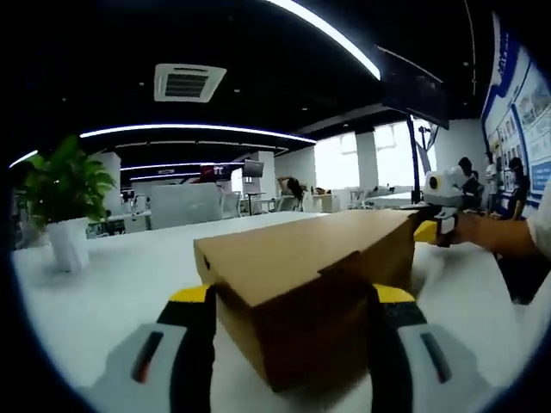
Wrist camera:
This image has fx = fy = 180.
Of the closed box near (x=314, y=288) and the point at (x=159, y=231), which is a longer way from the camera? point at (x=159, y=231)
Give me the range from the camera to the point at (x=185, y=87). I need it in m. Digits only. 1.772
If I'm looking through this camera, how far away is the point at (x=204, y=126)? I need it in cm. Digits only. 339.5
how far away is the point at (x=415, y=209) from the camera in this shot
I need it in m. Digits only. 0.270
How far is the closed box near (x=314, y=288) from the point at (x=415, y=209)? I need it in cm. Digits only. 28.7
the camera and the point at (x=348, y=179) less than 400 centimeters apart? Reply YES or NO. NO
